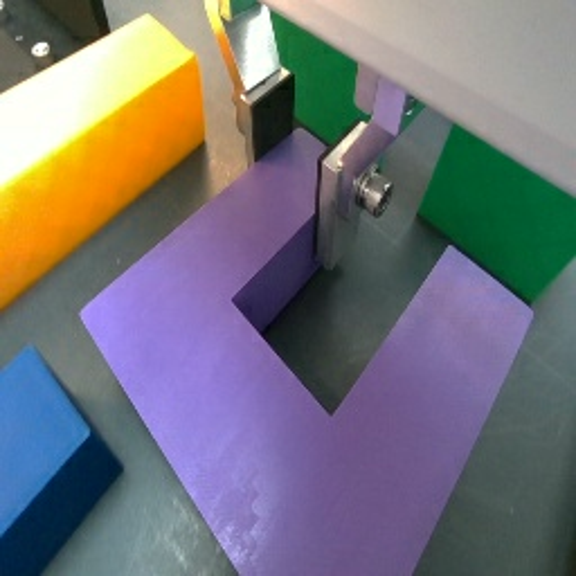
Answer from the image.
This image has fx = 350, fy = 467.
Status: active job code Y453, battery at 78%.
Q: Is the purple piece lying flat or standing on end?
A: Lying flat
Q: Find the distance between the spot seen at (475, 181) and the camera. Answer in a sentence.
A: The spot seen at (475, 181) sits 148 millimeters from the camera.
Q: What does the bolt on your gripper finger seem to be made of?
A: Shiny metal, probably steel
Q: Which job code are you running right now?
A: Y453
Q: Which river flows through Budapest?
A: The Danube flows through Budapest.
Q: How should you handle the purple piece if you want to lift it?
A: Grip one of its arms firmly and lift slowly, since its weight is off to one side of the grip.
